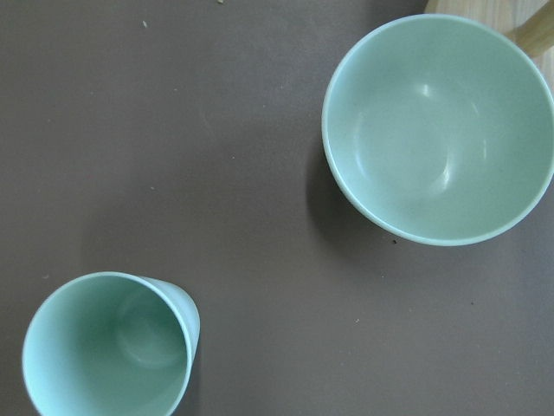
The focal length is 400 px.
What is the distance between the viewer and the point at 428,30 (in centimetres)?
23.7

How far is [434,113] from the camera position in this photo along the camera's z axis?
27.2 centimetres

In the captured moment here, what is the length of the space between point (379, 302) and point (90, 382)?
180 millimetres

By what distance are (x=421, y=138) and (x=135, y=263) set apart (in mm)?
211

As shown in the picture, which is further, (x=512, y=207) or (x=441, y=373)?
(x=441, y=373)

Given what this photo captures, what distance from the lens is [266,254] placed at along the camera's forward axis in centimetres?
27.2

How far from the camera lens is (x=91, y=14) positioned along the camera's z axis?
0.29m

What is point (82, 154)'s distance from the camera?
0.910ft

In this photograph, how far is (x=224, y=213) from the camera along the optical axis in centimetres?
27.4

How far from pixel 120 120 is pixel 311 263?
0.17 metres

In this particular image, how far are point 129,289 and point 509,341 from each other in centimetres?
25.1

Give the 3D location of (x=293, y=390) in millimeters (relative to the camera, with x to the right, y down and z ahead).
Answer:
(10, 120, 262)

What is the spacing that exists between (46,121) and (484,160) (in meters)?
0.30

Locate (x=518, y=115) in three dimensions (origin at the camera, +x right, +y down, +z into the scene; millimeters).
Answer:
(145, -55, 241)

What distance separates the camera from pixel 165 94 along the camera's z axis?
283 mm

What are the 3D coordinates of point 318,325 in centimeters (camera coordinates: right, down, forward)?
(2.7, 7.9, 26.7)

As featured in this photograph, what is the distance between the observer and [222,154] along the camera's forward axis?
279 mm

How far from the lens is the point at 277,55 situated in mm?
288

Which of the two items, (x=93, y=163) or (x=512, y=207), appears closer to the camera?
(x=512, y=207)

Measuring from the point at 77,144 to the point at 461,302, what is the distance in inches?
11.20

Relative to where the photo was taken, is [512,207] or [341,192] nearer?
[512,207]
